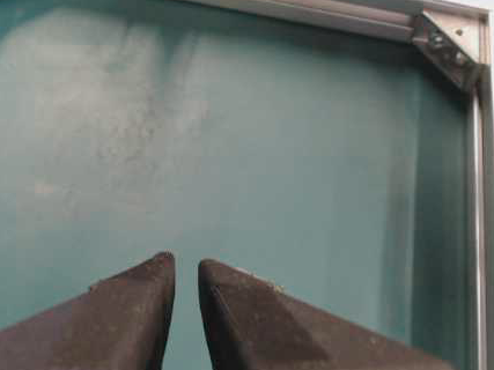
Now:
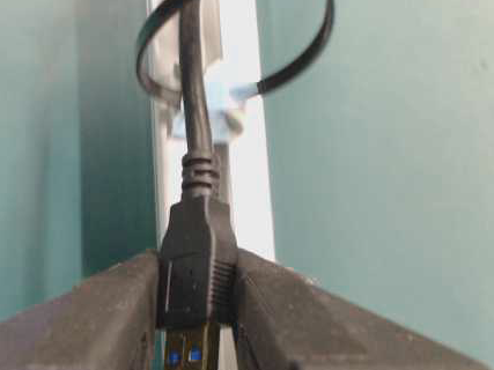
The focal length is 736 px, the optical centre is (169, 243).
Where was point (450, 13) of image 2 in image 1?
out of view
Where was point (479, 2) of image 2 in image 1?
out of view
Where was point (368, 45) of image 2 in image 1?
out of view
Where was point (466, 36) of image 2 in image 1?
out of view
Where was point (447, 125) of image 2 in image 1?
out of view
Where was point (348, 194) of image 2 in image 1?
out of view
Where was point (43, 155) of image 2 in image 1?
out of view
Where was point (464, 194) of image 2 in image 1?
out of view
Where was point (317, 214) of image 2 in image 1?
out of view
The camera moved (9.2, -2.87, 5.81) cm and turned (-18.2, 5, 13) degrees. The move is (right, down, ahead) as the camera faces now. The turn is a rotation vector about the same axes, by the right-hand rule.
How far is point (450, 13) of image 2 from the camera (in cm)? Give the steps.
Match in image 1: out of view, so can't triangulate
Estimated depth ≈ 23.9 cm
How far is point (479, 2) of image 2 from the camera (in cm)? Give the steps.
Match in image 1: out of view, so can't triangulate
Estimated depth ≈ 24.0 cm
